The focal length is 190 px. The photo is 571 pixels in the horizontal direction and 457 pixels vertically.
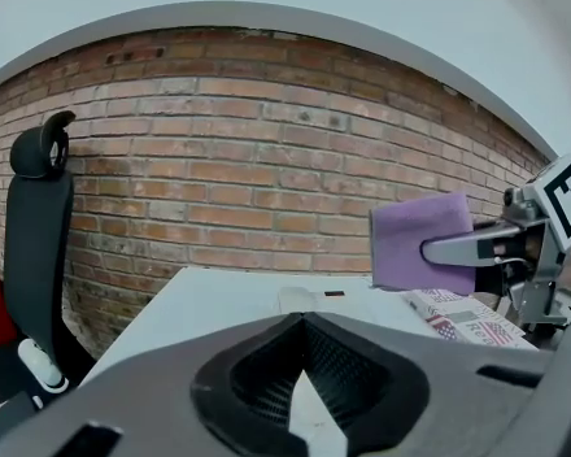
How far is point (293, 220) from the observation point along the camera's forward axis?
0.543 metres

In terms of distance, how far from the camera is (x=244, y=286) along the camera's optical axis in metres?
0.488

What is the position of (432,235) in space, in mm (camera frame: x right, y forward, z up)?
(160, 182, -9)

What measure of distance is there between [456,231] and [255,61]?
60.4cm

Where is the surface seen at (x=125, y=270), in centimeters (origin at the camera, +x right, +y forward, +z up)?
(-51.1, 53.2, -13.9)

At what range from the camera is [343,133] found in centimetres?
50.3

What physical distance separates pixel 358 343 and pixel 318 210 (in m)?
0.489

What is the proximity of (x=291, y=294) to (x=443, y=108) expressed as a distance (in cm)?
78.7

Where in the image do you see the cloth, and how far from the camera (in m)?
[419,236], 0.191 m

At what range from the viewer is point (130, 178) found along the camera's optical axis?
0.478 metres

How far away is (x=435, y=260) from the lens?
17.6 centimetres

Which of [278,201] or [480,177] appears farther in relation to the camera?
[480,177]

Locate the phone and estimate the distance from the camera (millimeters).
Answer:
(305, 297), 304 millimeters

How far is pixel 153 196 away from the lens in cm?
49.6

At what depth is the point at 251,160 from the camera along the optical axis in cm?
49.8

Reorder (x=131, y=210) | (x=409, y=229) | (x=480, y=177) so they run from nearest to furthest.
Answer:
(x=409, y=229) < (x=131, y=210) < (x=480, y=177)

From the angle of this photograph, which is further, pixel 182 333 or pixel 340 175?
pixel 340 175

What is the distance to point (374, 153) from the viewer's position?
1.709 ft

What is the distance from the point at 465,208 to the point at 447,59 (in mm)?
552
